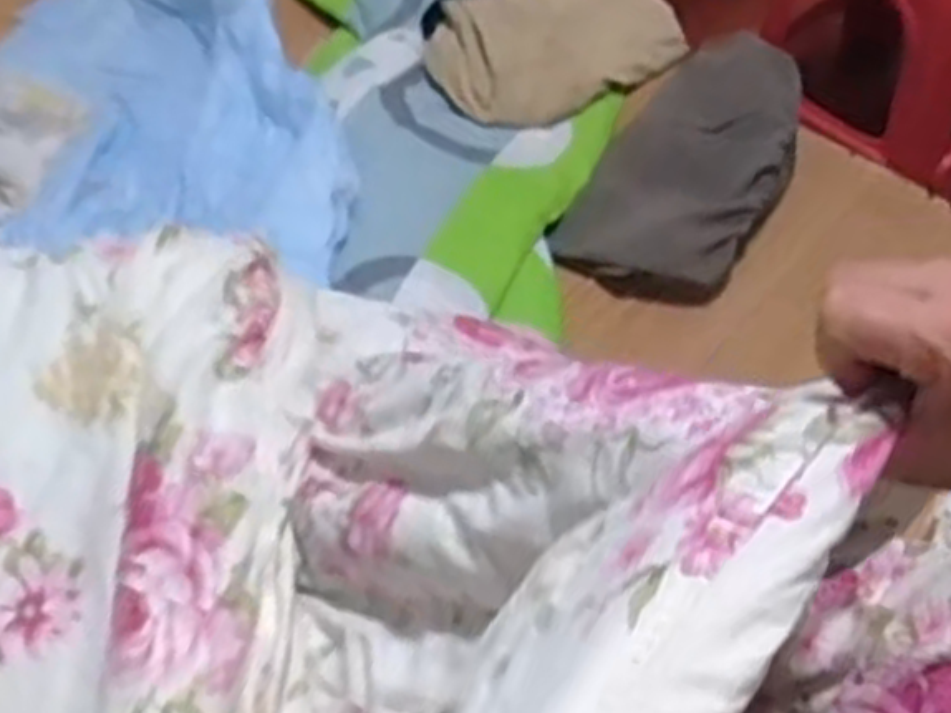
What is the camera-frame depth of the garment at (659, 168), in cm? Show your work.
Edges: (771, 43), (614, 289)
Real span parallel to the image plane: about 28.1 cm
Span in the image = sqrt((771 - 614)^2 + (289 - 43)^2) = 292 px
Focal length: about 1230 px
Depth = focal length * real span / span in the image = 1230 * 28.1 / 292 = 118.4 cm
